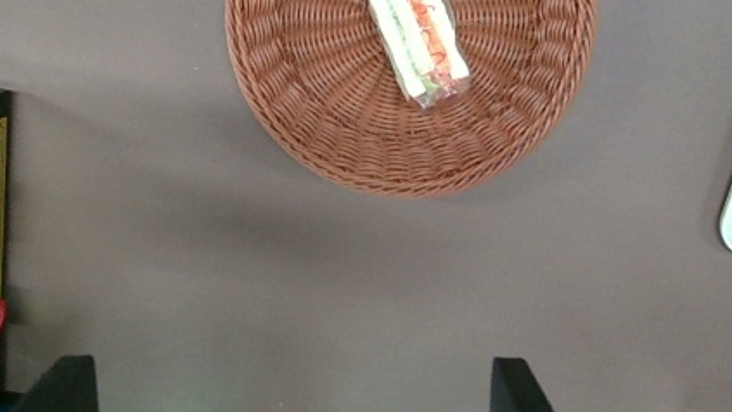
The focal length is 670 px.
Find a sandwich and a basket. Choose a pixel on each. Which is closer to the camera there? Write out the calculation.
Sandwich: pixel (414, 21), depth ≈ 49.0 cm
Basket: pixel (310, 92), depth ≈ 59.7 cm
Compare the depths: 49.0 < 59.7
Closer: sandwich
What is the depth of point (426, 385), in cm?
68.2
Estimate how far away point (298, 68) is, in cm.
59.3
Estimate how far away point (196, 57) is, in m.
0.610
